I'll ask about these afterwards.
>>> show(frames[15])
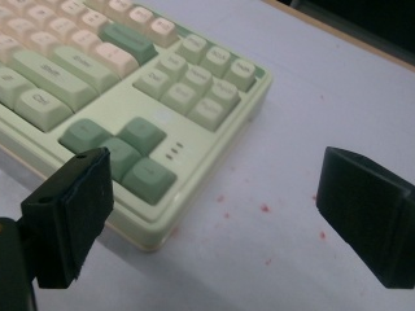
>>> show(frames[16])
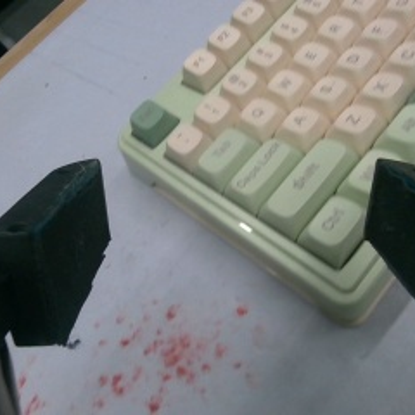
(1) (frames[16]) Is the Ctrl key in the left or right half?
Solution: Right
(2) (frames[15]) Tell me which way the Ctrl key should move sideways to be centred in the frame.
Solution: Right
